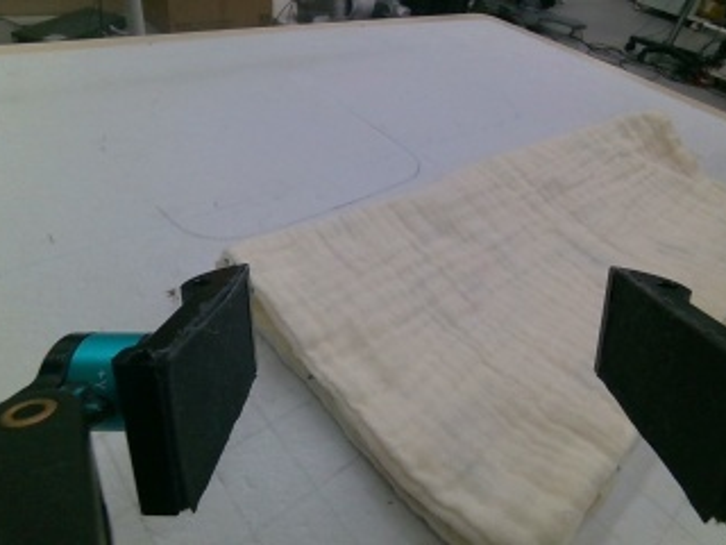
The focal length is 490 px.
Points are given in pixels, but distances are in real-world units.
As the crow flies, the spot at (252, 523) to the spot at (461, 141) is 25.7 cm.
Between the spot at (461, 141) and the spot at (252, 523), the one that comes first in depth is the spot at (252, 523).
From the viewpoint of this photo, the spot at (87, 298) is 17.7 cm away.
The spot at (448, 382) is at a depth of 17.2 cm.
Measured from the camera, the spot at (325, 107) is 32.4 cm away.
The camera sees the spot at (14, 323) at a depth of 16.5 cm.
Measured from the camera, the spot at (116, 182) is 23.0 cm away.
